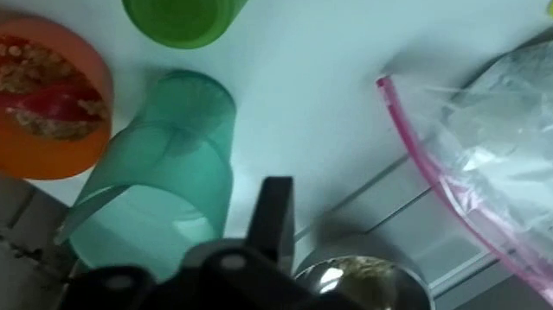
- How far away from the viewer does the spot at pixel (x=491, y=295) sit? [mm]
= 539
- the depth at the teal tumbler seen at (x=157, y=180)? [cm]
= 36
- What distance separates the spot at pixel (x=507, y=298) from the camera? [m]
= 0.53
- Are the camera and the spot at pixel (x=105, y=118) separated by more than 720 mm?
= nope
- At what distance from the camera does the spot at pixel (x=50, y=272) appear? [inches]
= 30
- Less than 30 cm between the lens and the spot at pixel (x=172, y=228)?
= nope
